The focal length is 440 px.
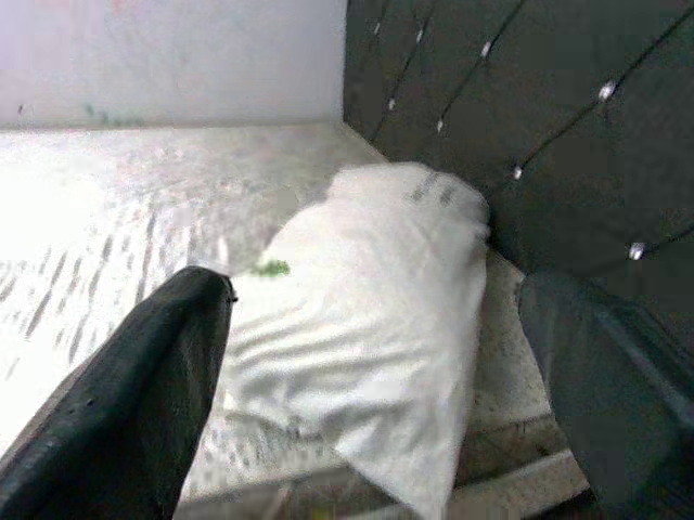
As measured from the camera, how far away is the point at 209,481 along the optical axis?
1.487 feet

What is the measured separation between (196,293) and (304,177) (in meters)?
1.116

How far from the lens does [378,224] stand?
0.603 meters

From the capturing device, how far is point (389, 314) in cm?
47.9

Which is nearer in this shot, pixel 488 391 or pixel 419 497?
pixel 419 497

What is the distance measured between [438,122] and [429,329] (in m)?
0.670

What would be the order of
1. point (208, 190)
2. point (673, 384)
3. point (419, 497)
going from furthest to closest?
point (208, 190) > point (419, 497) > point (673, 384)

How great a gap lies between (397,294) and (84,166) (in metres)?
1.018

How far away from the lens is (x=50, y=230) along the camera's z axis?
2.837 feet

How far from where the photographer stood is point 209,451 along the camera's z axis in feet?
1.580

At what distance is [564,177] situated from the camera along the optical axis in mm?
687

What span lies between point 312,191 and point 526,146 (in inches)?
20.61

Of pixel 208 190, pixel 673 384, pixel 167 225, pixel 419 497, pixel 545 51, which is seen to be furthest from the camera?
pixel 208 190

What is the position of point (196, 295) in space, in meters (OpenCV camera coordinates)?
(-0.028, 0.007, 0.084)

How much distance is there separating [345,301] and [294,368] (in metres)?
0.090

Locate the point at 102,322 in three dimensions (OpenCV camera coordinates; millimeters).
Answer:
(-357, 96, 649)

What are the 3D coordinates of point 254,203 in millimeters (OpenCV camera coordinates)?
(-212, -124, 1022)

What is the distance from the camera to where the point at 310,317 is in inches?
19.08

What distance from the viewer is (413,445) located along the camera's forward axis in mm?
444

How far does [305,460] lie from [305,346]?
0.411 feet

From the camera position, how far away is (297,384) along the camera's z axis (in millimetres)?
473

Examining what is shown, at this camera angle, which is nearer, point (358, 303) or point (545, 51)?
point (358, 303)
